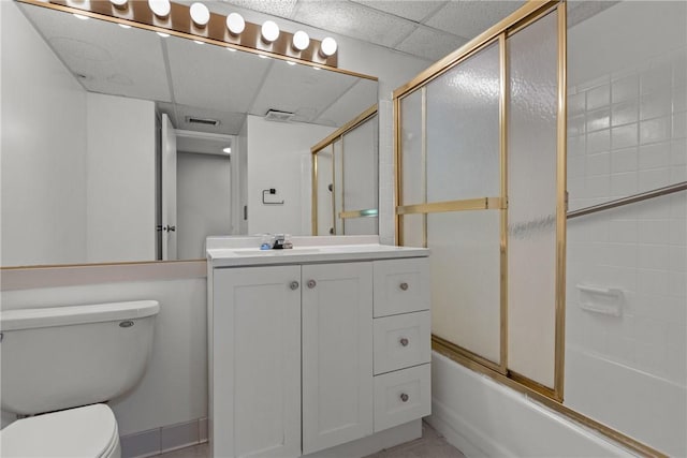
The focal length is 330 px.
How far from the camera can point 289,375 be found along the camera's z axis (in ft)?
3.81

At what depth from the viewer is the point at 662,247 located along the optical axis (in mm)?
1524

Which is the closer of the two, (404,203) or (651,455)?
(651,455)

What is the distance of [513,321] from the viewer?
1.33m

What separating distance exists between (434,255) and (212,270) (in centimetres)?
113

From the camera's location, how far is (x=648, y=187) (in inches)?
61.2

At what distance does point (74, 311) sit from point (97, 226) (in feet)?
1.10

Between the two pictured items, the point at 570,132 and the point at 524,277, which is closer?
the point at 524,277

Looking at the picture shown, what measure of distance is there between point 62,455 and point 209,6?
5.68 feet

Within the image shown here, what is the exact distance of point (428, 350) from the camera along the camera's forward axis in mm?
1421

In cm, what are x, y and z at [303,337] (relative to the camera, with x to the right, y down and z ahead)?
(-15, 39, 119)

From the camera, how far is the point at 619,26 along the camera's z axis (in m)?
1.64

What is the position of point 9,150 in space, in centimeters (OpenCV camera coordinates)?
(-113, -26, 111)

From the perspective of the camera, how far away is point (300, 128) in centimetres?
170

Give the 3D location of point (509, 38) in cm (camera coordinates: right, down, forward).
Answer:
(68, -78, 133)

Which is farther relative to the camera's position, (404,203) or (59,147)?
(404,203)

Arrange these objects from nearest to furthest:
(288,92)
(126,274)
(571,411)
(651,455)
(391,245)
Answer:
1. (651,455)
2. (571,411)
3. (126,274)
4. (288,92)
5. (391,245)

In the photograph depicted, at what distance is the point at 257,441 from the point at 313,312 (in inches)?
18.3

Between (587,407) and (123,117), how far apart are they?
254 cm

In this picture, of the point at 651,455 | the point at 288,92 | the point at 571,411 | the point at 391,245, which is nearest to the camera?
the point at 651,455

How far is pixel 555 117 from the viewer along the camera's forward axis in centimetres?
117

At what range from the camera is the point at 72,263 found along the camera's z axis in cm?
125

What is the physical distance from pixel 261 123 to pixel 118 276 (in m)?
0.91
